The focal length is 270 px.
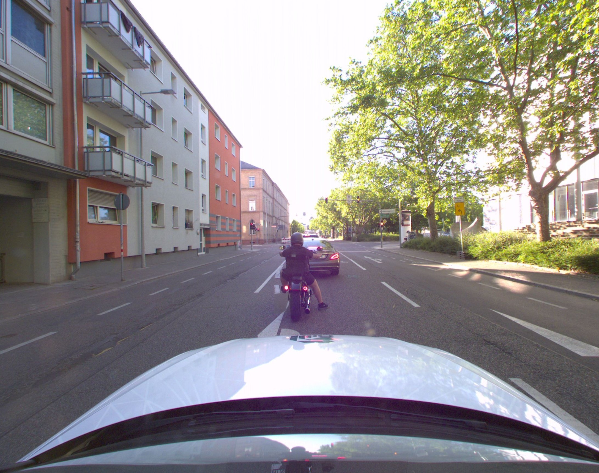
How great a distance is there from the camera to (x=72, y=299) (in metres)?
7.45

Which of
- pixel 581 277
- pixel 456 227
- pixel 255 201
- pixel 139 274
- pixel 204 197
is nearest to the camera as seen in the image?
pixel 581 277

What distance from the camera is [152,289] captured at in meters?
8.50

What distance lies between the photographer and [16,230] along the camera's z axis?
30.8ft

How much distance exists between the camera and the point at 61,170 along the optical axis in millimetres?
8534

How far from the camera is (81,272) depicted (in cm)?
1033

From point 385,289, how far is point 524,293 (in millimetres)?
3480

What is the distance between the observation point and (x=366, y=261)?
49.0ft

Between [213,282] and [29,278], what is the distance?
620 centimetres

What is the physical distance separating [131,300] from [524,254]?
564 inches

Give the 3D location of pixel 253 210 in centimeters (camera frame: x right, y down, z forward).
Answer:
(-929, -527, 5485)

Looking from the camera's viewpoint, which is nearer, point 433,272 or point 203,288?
point 203,288

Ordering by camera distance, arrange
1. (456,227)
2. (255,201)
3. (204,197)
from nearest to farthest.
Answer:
(456,227) < (204,197) < (255,201)

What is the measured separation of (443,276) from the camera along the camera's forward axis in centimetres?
940

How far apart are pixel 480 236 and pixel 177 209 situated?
721 inches

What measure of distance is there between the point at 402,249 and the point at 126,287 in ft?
69.2

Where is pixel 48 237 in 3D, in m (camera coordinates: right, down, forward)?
(-8.34, 0.02, 9.18)

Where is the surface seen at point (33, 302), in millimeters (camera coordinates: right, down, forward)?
(-6733, 1643, 7021)

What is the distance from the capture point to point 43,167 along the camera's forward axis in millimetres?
7994

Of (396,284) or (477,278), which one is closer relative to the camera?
(396,284)

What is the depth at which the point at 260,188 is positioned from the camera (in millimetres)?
48757

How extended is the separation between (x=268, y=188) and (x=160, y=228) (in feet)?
136

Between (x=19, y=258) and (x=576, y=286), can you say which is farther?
(x=19, y=258)
